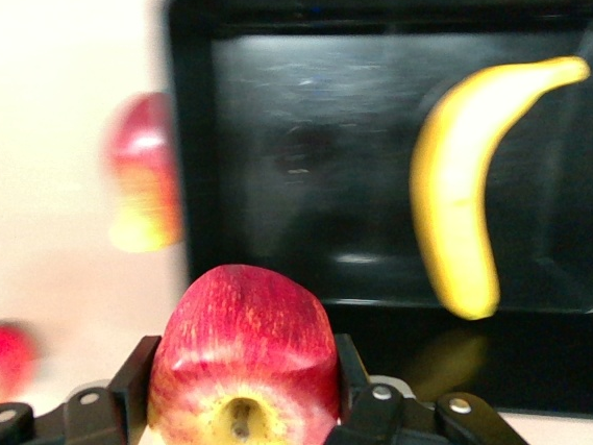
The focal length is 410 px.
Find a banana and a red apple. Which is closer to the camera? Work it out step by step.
Banana: pixel (461, 134), depth: about 25.4 cm
Red apple: pixel (245, 367), depth: about 12.0 cm
Comparison: 12.0 < 25.4
Closer: red apple
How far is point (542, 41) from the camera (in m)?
0.263
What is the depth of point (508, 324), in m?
0.309
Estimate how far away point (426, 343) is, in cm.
29.3
